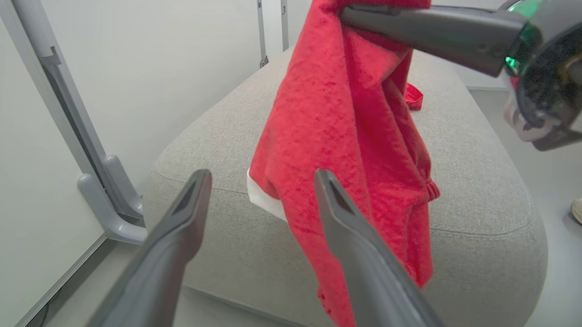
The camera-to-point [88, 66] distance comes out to fifty-four centimetres.
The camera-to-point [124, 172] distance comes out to sixty-seven centimetres.
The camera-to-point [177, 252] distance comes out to seven centimetres.
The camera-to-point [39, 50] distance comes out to forty-five centimetres.
